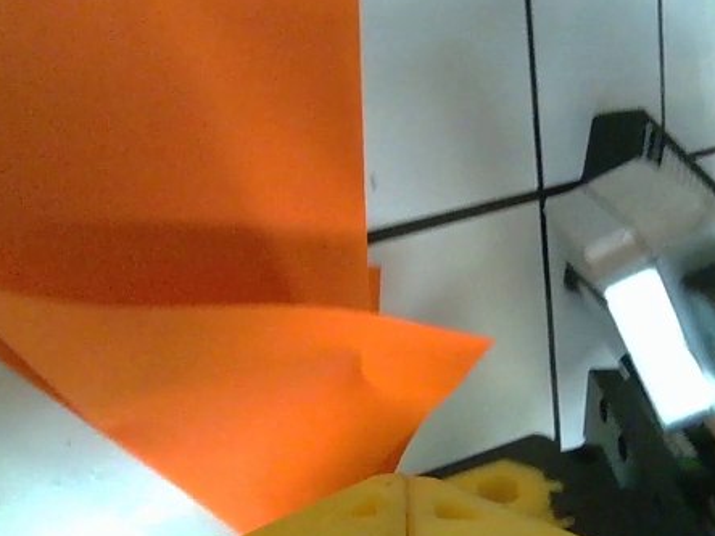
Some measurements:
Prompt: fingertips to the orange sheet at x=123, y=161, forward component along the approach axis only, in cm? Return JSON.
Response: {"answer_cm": 4.4}

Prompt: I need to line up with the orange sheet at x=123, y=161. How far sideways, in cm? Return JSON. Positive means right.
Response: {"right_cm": -5.0}

